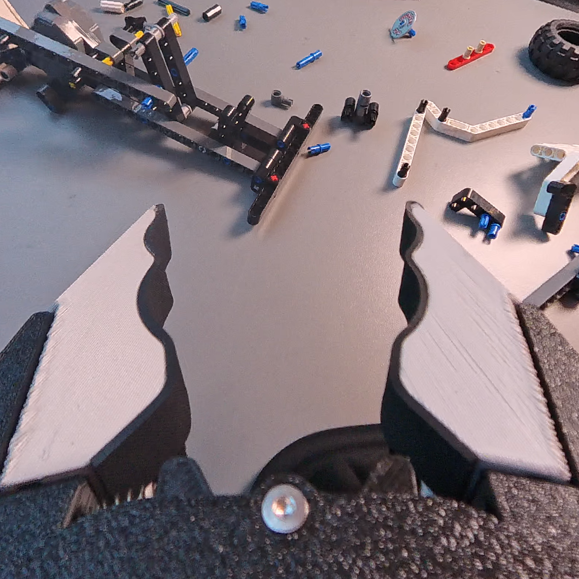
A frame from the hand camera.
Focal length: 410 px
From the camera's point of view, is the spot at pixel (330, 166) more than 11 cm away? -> Yep.
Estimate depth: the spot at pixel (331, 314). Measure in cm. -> About 21 cm from the camera.
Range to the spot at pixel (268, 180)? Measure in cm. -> The depth is 22 cm.
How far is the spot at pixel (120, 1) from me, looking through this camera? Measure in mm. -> About 310 mm.
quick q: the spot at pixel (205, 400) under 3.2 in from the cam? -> Nope.
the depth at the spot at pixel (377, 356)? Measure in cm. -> I'd say 20 cm.
